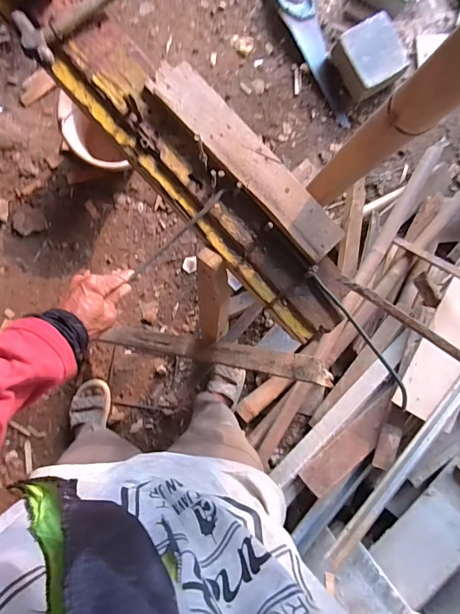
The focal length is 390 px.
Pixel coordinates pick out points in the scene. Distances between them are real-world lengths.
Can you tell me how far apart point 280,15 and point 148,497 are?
1690 mm

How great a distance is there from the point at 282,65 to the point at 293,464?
1.43 meters

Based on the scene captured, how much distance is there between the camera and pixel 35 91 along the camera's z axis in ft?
4.48

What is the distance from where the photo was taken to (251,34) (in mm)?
1452

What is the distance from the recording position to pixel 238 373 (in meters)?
1.35

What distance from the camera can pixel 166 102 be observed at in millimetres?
520

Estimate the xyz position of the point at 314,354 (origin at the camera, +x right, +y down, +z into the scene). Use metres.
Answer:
(0.283, 0.159, 1.294)

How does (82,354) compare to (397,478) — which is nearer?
(397,478)

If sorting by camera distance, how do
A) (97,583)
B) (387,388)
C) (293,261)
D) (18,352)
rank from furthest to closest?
(387,388) → (293,261) → (18,352) → (97,583)

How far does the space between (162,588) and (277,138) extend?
59.81 inches

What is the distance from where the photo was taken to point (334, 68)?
1462 millimetres

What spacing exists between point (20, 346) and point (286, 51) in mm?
1526

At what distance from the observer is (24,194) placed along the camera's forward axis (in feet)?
4.30

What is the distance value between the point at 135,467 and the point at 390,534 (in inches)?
44.14

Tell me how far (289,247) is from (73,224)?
3.409 ft

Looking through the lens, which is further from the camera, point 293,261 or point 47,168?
point 47,168

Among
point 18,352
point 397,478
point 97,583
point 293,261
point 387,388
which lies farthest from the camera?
point 387,388

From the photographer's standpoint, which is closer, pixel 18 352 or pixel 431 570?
pixel 18 352

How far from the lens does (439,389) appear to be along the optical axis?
1141mm

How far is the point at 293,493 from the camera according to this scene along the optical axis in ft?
4.01

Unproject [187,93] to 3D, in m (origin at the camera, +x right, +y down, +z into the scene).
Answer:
(-0.057, -0.287, 0.521)

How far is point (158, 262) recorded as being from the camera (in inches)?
53.99

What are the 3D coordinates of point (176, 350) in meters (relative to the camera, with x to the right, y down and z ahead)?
(-0.148, 0.122, 1.078)
